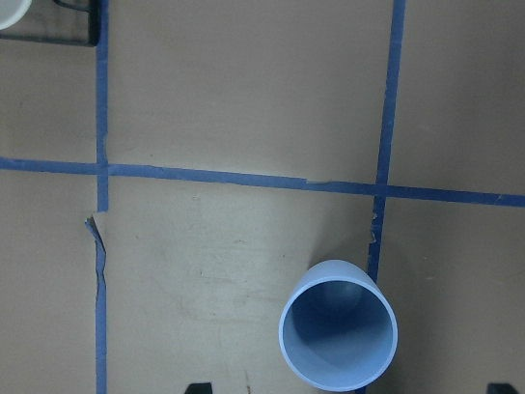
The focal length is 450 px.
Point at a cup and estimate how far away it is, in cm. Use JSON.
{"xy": [338, 323], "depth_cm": 39.1}
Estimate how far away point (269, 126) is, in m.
0.376
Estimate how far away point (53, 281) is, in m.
0.403
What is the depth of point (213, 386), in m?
0.416
